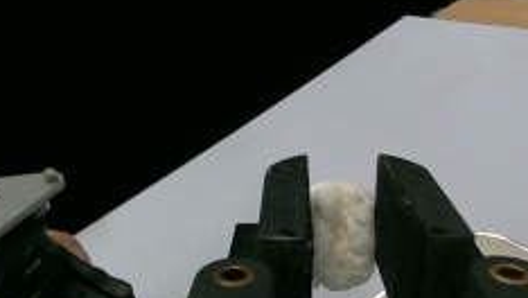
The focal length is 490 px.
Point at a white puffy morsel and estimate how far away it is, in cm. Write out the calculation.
Position in the image: (344, 202)
Edge pixels: (341, 183), (341, 290)
Size in the image = 290 − 183 = 107 px
Physical size ≈ 2.1 cm
Distance from the camera = focal length × physical size / size in the image = 490 × 2.1 / 107 = 9.6 cm
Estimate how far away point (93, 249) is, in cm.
48.7
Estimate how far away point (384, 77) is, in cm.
51.5
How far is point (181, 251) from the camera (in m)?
0.420
